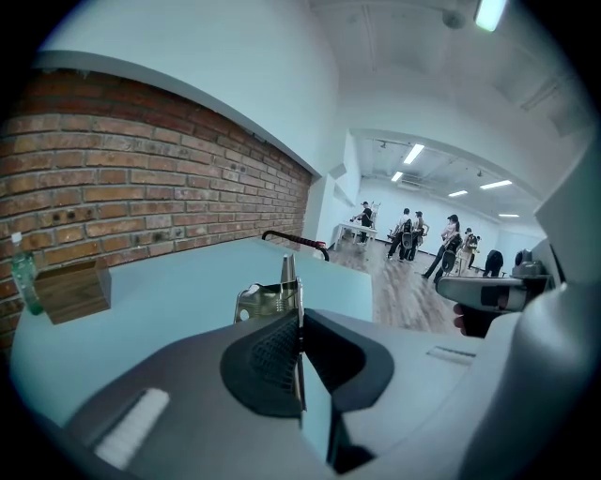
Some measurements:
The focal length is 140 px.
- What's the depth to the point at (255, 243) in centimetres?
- About 86 cm.
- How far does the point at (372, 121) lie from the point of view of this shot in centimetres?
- About 132 cm.
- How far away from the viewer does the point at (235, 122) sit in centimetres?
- About 58 cm.
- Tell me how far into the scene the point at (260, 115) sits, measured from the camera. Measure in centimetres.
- About 57 cm.
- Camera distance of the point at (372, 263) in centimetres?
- About 313 cm.
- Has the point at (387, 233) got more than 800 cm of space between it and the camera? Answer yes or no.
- No.
